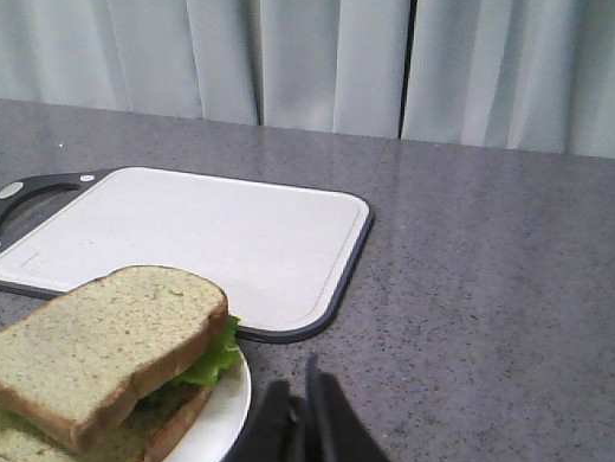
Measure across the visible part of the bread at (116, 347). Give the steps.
True size ≈ 13.8 cm
Edges: (9, 409), (219, 289)
Size in pixels = √((219 - 9)² + (409 - 289)²) = 242 px
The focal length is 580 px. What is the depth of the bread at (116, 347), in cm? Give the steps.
Distance = focal length · true size / size in pixels = 580 · 13.8 / 242 = 33.1 cm
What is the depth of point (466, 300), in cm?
47.3
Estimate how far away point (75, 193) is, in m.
0.636
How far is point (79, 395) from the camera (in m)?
0.300
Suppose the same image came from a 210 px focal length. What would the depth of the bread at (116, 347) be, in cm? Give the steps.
Distance = focal length · true size / size in pixels = 210 · 13.8 / 242 = 12.0 cm
